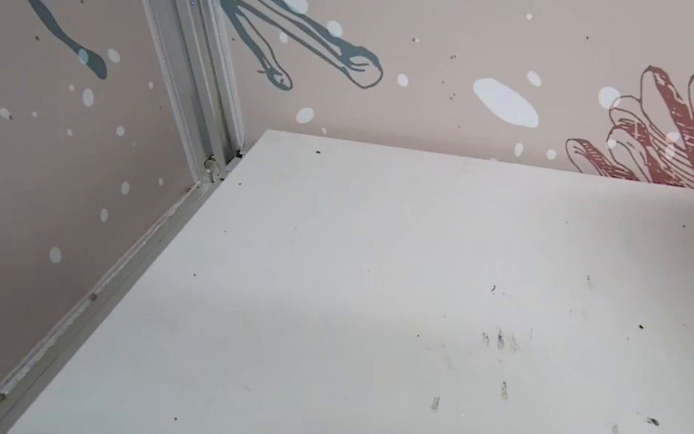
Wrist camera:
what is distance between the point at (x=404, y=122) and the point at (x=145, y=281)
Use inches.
They're about 10.1 inches apart.

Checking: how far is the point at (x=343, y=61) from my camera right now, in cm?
Approximately 48.7 centimetres.

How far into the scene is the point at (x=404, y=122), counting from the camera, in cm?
Around 49.7 centimetres.

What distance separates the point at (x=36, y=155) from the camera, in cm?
That's 38.9 centimetres.

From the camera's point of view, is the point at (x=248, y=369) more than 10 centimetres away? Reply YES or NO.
YES

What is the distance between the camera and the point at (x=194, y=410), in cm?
The depth is 28.0 centimetres.

